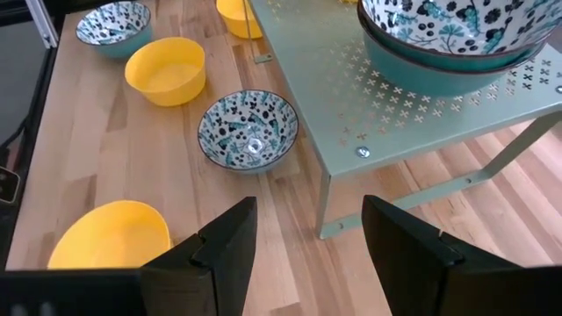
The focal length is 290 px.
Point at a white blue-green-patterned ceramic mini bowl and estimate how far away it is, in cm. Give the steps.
Location: (114, 29)
Edge pixels: (76, 29), (151, 29)
Apparent span = 151 - 76 = 75 px
Physical span: about 12.5 cm
Distance = focal length * physical span / apparent span = 290 * 12.5 / 75 = 48.3 cm
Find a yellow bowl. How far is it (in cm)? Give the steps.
Location: (164, 68)
Edge pixels: (125, 71), (205, 71)
Apparent span = 205 - 125 = 80 px
Physical span: about 12.0 cm
Distance = focal length * physical span / apparent span = 290 * 12.0 / 80 = 43.5 cm
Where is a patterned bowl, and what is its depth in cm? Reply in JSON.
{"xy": [457, 30], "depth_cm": 22.4}
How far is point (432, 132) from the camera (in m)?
0.210
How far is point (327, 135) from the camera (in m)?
0.213
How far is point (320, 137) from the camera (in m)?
0.212
